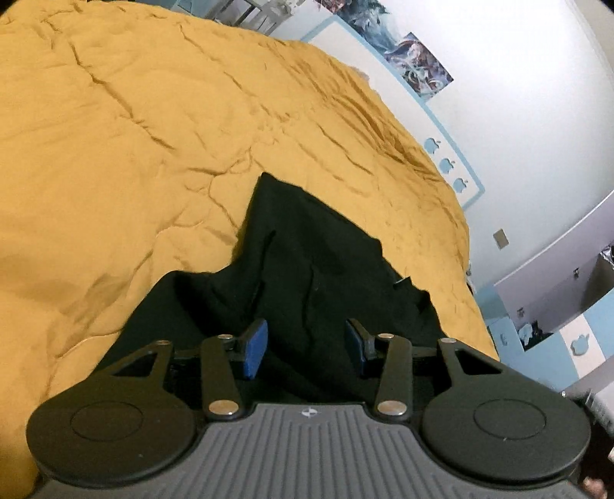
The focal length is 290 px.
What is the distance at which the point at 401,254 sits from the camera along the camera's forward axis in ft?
2.057

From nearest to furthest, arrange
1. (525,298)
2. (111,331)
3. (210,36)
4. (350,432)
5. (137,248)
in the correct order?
(350,432) < (111,331) < (137,248) < (210,36) < (525,298)

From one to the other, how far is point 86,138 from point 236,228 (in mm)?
160

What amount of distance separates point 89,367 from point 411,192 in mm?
1474

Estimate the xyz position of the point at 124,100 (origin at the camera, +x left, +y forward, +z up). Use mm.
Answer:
(184, 210, 154)

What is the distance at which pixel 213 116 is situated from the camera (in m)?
0.334

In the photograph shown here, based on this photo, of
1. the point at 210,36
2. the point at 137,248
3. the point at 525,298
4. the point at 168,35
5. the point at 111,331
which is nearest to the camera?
the point at 111,331

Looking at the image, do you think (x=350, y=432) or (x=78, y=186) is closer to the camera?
(x=350, y=432)

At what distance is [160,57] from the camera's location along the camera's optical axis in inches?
11.95

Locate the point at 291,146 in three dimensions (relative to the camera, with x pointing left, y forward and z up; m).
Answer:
(0.033, 0.493, 0.196)

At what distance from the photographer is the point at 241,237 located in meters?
0.258

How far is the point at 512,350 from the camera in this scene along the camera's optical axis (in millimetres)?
1559

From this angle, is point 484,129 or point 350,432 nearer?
point 350,432

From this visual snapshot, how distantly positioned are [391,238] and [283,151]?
327mm

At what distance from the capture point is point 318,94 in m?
1.120

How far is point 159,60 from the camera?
0.972ft

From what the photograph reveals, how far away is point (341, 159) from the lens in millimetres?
785

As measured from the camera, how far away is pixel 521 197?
1.715 metres

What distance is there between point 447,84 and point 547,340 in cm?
180.6

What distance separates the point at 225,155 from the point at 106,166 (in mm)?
161

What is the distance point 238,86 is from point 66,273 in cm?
50.8

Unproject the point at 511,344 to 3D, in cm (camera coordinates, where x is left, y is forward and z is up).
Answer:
(-144.0, 159.3, -63.7)

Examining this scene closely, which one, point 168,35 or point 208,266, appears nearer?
point 208,266
